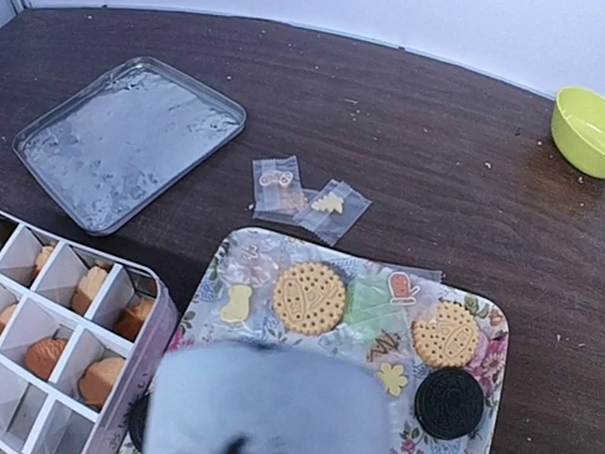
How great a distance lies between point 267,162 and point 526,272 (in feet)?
0.77

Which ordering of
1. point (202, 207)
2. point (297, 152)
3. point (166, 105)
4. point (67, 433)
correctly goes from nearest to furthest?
point (67, 433)
point (202, 207)
point (297, 152)
point (166, 105)

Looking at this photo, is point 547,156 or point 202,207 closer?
point 202,207

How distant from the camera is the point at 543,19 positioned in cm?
39.7

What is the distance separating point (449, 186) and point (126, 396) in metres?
0.30

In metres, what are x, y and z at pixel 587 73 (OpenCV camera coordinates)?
(0.356, -0.195, 0.420)

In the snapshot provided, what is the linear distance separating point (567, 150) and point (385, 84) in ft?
0.67

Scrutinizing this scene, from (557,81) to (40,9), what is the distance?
818mm

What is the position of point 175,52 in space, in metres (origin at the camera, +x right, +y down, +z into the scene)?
(-0.151, -0.213, 0.463)

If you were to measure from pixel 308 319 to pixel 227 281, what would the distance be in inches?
2.47

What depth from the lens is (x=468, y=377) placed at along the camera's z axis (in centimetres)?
24.4

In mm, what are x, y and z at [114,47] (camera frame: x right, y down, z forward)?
(-241, -237, 476)

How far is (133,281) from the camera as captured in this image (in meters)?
0.26

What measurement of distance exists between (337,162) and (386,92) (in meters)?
0.12

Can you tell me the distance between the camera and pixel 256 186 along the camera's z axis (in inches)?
13.51

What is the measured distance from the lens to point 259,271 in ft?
0.94

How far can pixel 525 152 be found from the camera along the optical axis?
15.18 inches

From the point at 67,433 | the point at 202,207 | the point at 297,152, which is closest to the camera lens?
the point at 67,433

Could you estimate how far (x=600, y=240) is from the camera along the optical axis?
1.079ft

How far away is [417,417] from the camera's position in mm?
238

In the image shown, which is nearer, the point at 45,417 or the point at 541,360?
the point at 45,417

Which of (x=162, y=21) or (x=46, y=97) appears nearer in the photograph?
(x=46, y=97)

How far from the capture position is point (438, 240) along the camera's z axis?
0.32 meters
